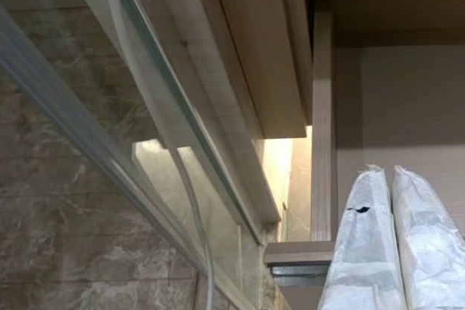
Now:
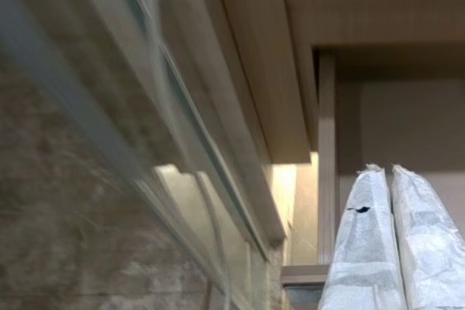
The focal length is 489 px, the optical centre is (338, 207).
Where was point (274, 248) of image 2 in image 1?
[268, 232]
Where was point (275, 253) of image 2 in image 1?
[269, 236]
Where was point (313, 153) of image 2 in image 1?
[308, 125]
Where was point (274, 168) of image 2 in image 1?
[266, 143]
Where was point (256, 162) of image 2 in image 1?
[245, 133]
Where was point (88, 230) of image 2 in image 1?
[69, 213]
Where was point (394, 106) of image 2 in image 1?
[397, 74]
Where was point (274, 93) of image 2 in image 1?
[264, 53]
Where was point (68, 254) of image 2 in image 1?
[47, 238]
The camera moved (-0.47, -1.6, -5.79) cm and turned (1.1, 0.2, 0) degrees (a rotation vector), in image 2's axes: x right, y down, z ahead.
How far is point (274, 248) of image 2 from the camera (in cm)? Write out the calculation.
In image 1: (268, 232)
Lens distortion: small
Corrected for the turn = (268, 232) rotated by (-1.1, -0.2, 0) degrees = (266, 241)
Shift in x = 266 - 274 = -8 px, too small to triangulate
Estimated depth ≈ 79.7 cm
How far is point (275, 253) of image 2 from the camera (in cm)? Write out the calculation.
In image 1: (269, 236)
Lens distortion: small
Corrected for the turn = (269, 236) rotated by (-1.1, -0.2, 0) degrees = (267, 245)
Shift in x = 267 - 275 = -8 px, too small to triangulate
Estimated depth ≈ 79.7 cm
